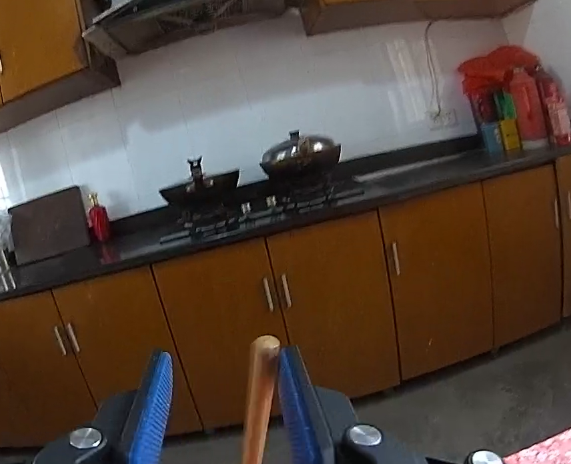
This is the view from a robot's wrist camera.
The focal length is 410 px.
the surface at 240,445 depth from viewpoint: 4.4 feet.
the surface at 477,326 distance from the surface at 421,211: 1.7 feet.
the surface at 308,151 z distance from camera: 4.8 feet.
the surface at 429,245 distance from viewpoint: 4.5 feet.
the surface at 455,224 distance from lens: 4.4 feet.
